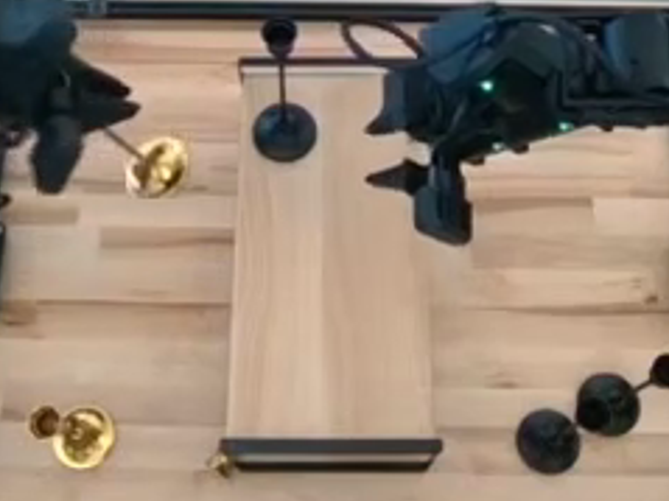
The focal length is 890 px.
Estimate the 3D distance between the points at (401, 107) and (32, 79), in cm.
27.1
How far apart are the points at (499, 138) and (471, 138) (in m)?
0.022
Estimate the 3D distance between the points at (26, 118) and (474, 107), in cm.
34.0
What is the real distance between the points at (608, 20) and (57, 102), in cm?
40.3
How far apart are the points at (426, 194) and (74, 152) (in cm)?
26.0
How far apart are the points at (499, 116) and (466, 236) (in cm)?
9.8
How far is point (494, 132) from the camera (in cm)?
67.2
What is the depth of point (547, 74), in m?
0.612
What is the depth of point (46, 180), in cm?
63.8
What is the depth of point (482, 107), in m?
0.670
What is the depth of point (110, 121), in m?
0.723
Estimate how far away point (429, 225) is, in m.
0.670
